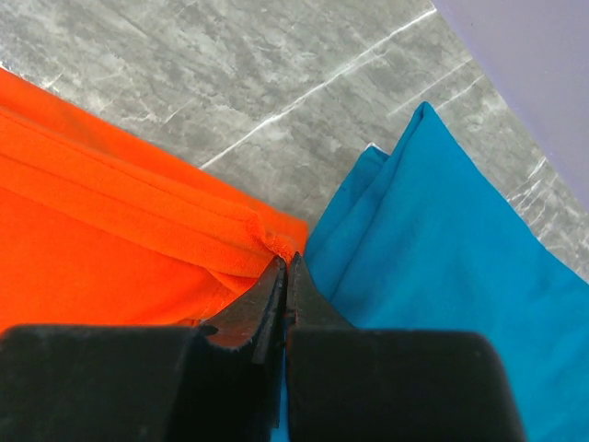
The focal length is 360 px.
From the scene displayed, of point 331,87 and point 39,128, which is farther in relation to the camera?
point 331,87

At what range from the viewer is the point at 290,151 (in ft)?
0.73

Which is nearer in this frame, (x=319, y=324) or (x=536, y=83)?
(x=319, y=324)

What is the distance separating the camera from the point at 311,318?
3.30 inches

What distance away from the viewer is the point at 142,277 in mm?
185

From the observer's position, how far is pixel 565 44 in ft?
0.98

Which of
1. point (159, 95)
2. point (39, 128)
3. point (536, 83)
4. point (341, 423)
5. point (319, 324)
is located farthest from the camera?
point (536, 83)

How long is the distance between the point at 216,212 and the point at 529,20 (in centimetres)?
29.0

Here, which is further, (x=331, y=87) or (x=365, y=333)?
(x=331, y=87)

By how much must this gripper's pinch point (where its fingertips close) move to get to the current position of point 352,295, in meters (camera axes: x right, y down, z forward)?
(0.030, 0.018, 0.023)

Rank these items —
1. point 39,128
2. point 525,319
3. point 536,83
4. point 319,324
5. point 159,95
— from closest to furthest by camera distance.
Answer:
point 319,324
point 39,128
point 159,95
point 525,319
point 536,83

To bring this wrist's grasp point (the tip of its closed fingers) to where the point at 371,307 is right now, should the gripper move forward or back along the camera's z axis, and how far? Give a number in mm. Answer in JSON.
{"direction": "forward", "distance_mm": 23}

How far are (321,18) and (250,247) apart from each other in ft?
0.50

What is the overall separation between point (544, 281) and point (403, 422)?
24.5 cm

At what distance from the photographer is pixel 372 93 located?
24.3 cm

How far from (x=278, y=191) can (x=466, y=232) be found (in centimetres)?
10.8

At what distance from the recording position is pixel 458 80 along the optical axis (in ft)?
0.89

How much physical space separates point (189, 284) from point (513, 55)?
0.968 feet

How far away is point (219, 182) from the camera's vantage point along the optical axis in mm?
203

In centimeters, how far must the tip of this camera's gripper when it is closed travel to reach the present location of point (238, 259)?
4.0

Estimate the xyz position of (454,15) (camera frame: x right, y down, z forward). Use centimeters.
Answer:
(11.2, -15.0, 26.4)

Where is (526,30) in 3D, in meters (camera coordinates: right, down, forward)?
(0.179, -0.150, 0.284)

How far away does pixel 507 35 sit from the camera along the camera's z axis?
0.28 m

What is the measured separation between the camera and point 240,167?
212mm

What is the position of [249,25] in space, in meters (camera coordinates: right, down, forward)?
(-0.030, -0.113, 0.210)

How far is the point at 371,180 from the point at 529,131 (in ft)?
0.68

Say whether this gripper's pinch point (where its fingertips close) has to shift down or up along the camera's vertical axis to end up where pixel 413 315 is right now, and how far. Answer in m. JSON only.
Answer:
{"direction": "down", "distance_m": 0.029}
